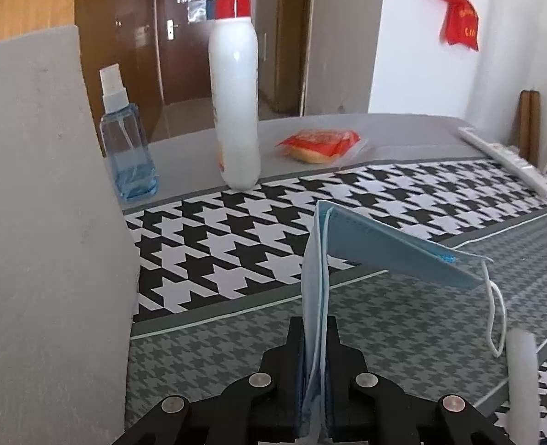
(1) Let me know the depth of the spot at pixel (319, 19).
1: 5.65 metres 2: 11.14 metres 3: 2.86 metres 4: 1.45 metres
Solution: 4
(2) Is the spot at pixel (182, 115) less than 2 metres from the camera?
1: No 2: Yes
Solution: 1
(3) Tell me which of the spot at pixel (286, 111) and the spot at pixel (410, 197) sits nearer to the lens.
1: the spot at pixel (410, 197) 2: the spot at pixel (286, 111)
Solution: 1
